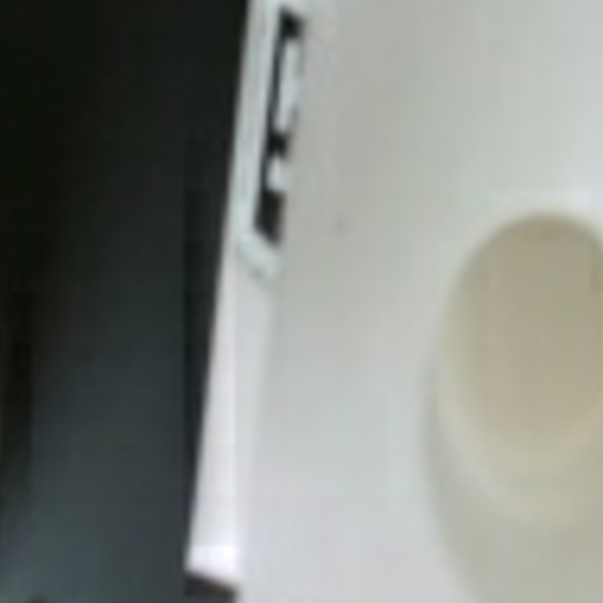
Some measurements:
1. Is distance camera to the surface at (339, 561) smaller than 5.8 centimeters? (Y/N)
N
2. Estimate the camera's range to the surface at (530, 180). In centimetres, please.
9.5
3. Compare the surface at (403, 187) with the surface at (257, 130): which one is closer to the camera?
surface at (403, 187)
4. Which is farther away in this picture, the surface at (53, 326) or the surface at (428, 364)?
surface at (53, 326)
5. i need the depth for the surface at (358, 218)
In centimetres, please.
9.8
